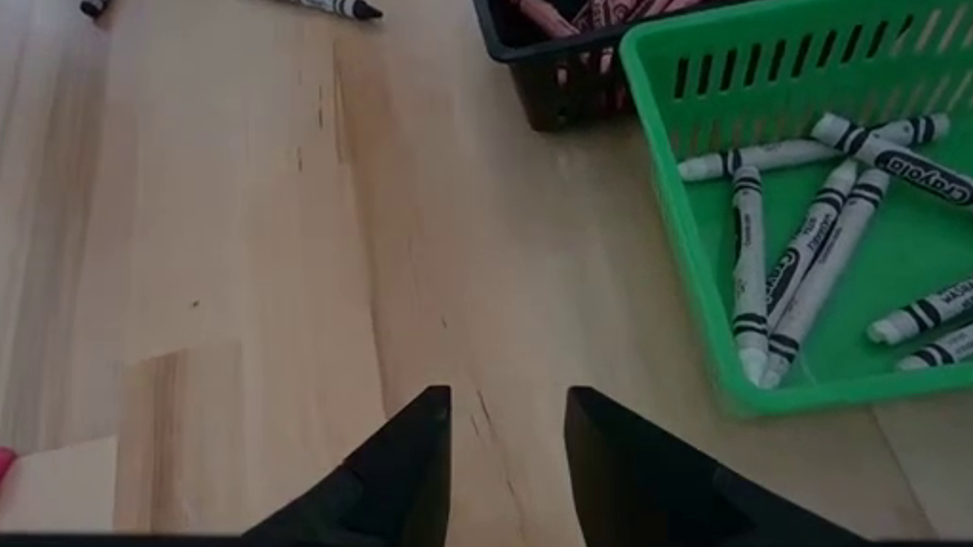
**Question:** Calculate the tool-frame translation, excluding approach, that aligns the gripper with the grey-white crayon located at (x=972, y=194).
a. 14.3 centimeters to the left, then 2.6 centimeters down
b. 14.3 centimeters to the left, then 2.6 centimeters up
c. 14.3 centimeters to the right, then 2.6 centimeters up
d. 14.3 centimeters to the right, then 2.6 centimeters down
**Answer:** c

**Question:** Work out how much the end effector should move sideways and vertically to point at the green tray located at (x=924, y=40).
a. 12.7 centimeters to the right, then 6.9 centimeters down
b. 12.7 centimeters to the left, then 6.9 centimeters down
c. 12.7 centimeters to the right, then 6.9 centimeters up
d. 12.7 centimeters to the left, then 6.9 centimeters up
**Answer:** c

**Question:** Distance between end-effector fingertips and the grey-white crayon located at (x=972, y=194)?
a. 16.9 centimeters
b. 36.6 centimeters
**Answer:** a

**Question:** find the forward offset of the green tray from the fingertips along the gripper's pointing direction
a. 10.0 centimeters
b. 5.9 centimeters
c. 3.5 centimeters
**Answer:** a

